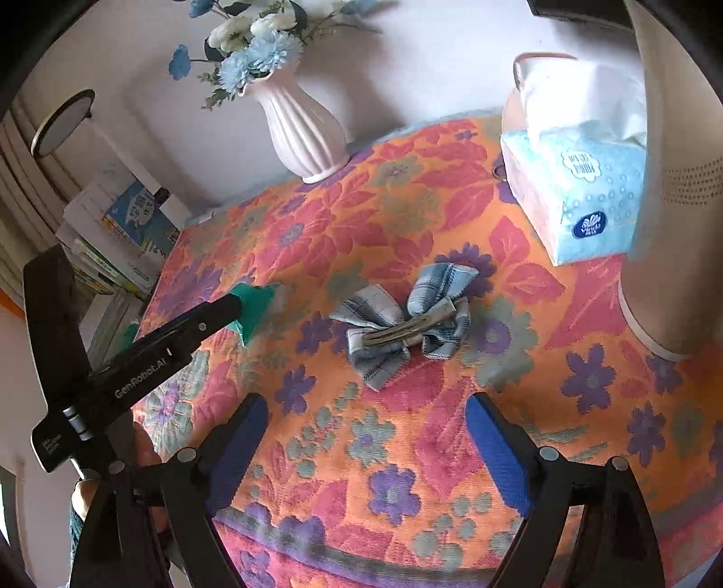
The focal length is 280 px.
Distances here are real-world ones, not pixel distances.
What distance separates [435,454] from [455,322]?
0.067m

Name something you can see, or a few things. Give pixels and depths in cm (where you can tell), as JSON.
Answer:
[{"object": "blue plaid hair bow", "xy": [405, 324]}, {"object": "green bag", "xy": [255, 305]}, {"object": "tissue pack", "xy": [583, 190], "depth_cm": 9.0}]

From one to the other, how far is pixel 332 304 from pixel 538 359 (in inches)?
5.60

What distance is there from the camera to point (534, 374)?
11.5 cm

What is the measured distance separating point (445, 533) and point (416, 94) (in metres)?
0.501

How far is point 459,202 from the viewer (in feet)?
0.688

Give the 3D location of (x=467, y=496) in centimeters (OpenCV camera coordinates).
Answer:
(4.6, 7.8, 9.8)

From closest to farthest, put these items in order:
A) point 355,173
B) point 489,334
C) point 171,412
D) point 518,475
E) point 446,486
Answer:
point 518,475
point 446,486
point 489,334
point 171,412
point 355,173

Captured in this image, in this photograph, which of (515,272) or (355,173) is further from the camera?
(355,173)

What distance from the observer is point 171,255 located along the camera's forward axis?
0.470 m

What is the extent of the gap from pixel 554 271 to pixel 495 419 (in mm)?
106

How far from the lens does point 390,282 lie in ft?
0.624

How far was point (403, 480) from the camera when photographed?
11.5 centimetres

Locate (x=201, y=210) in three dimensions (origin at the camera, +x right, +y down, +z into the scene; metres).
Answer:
(-0.382, -0.254, 0.542)

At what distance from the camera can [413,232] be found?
210 mm

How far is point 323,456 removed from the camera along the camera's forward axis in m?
0.140

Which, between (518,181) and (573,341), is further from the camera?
(518,181)

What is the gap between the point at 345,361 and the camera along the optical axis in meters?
0.170
